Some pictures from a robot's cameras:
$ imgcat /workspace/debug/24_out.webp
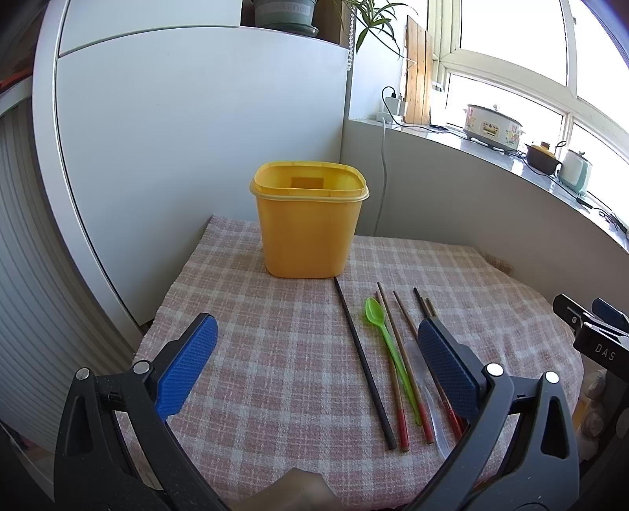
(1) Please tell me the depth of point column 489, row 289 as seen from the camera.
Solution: 338 mm or so.
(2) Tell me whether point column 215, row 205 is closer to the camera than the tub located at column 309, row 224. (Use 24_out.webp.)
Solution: No
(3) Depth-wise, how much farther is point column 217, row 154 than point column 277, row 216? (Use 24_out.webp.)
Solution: I'd say 107 mm.
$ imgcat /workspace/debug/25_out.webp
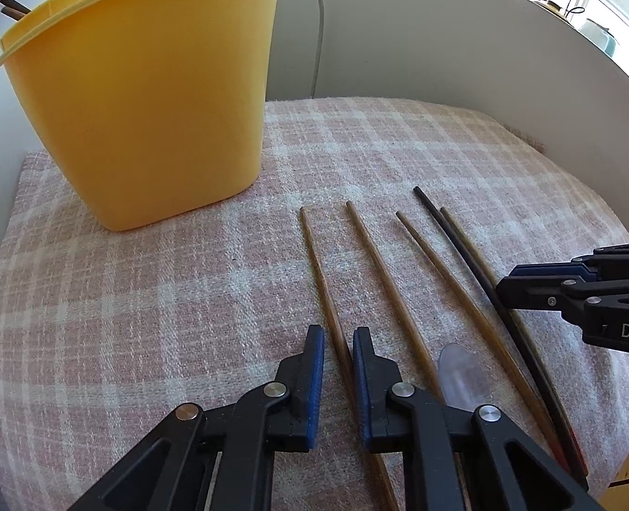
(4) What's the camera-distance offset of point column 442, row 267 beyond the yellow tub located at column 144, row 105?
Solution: Estimated 59 mm.
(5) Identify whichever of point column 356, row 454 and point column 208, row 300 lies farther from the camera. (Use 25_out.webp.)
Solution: It would be point column 208, row 300.
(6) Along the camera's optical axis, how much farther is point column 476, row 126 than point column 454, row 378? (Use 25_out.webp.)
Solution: 140 mm, approximately.
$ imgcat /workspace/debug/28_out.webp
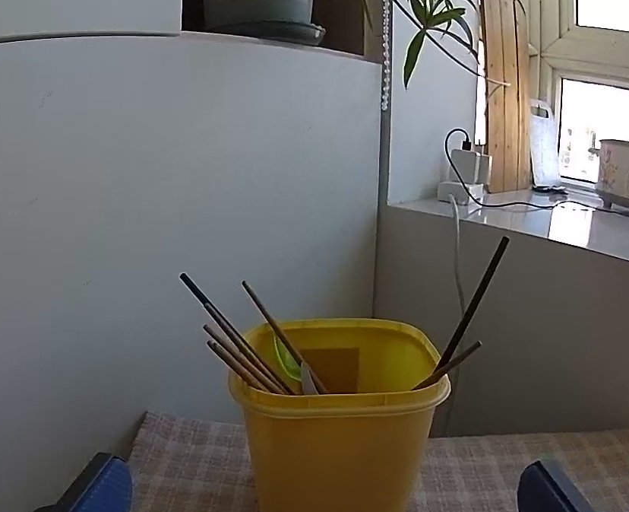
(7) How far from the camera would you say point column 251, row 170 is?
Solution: Approximately 472 mm.
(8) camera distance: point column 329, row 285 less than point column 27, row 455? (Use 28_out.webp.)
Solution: No
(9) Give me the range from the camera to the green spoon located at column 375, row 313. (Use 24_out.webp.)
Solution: It's roughly 287 mm from the lens.
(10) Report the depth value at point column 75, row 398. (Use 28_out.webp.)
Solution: 365 mm from the camera.
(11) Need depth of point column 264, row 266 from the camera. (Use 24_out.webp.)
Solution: The depth is 360 mm.
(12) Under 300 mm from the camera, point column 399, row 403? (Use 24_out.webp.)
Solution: Yes
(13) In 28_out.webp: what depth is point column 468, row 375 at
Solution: Roughly 594 mm.
